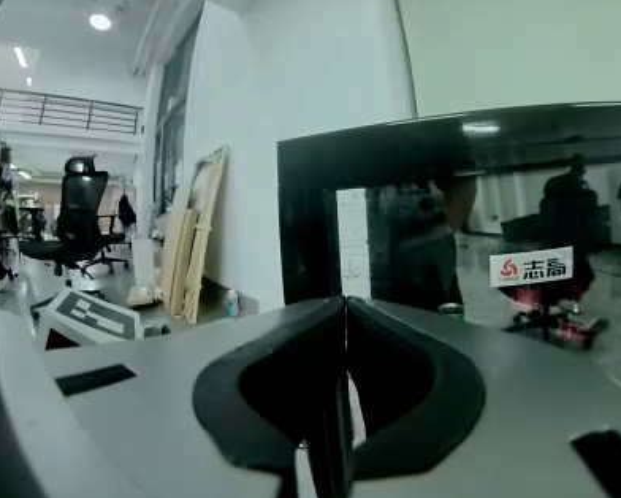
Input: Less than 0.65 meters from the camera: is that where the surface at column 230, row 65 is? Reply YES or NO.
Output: NO
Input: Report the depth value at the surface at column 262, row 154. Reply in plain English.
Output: It's 1.30 meters away.
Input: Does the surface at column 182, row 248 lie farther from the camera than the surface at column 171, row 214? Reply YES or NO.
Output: NO
